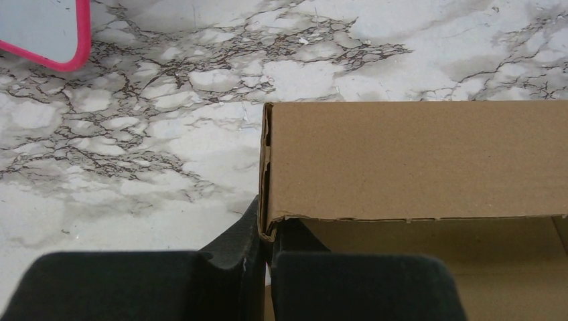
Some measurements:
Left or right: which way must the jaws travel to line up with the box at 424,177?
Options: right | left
right
